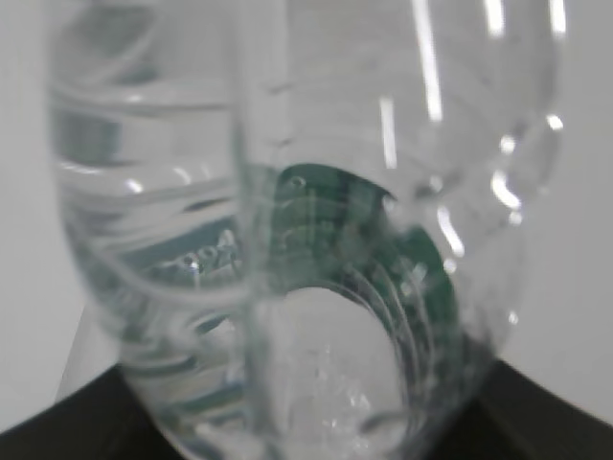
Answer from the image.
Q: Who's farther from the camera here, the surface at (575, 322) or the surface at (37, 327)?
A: the surface at (37, 327)
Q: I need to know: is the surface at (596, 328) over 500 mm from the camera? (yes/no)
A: no
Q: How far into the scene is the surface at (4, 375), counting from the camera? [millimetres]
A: 372 mm
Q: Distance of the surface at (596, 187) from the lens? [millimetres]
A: 357 mm
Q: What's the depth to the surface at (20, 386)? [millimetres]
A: 393 mm
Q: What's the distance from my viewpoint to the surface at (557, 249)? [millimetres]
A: 355 mm
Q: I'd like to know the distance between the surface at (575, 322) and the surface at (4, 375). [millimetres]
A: 437 mm
